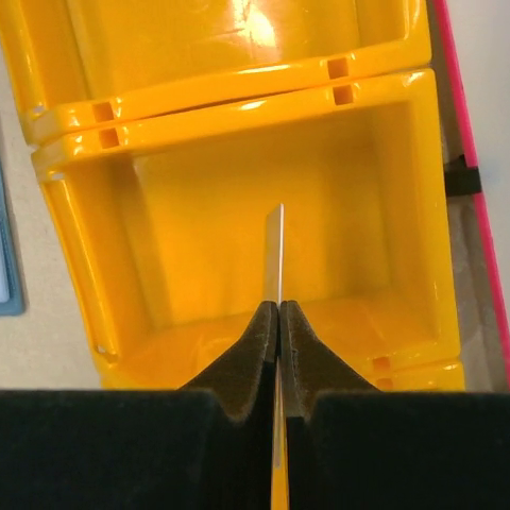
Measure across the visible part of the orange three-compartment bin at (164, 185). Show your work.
True span ~ 17.6 cm
Edges: (69, 266), (448, 228)
Apparent span = sqrt((448 - 69)**2 + (266 - 228)**2) = 381 px
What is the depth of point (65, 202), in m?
0.212
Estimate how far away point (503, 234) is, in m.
0.229
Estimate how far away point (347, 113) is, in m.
0.175
